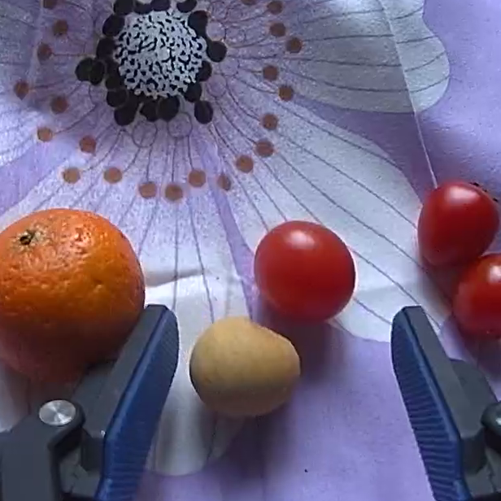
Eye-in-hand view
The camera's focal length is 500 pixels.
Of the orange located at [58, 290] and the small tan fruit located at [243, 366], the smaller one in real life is the small tan fruit.
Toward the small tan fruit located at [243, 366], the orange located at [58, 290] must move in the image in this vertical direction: down.
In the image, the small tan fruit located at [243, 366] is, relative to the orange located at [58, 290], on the right.
